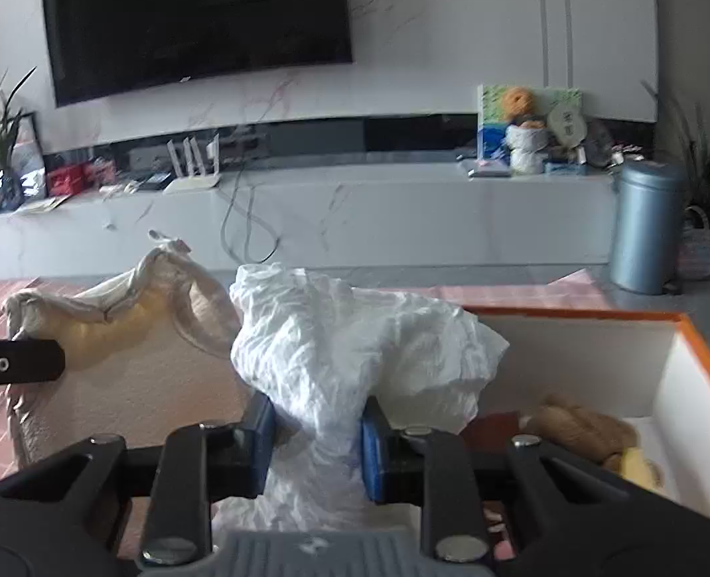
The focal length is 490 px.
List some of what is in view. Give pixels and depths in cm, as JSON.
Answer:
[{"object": "crumpled white cloth", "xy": [359, 345], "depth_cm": 12.9}, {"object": "towel", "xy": [140, 345], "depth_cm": 21.1}, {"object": "metal bin", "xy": [646, 227], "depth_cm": 137.2}, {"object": "grey TV bench", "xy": [325, 213], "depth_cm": 165.9}, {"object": "brown plush toy", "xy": [578, 426], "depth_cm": 31.0}]

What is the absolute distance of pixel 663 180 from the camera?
1.290 metres

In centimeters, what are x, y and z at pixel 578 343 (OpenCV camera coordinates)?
(18.8, 4.6, 38.7)

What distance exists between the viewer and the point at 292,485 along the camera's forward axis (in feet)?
0.392

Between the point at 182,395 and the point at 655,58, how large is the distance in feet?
6.720

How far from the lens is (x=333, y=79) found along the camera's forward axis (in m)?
1.692

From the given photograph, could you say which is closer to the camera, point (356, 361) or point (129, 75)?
point (356, 361)

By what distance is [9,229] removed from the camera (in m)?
1.758

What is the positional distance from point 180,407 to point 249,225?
153.3 centimetres

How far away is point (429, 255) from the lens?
170.0 centimetres

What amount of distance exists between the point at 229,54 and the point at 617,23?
1446mm

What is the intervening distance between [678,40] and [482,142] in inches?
38.51

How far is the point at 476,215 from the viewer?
1626 millimetres

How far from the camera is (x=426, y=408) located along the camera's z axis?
0.134 meters

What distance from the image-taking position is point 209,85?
5.657 feet

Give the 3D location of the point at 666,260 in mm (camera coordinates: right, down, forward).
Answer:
(1022, -92, 1398)

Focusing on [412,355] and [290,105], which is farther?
[290,105]

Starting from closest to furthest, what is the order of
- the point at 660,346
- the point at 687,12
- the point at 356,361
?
the point at 356,361 < the point at 660,346 < the point at 687,12
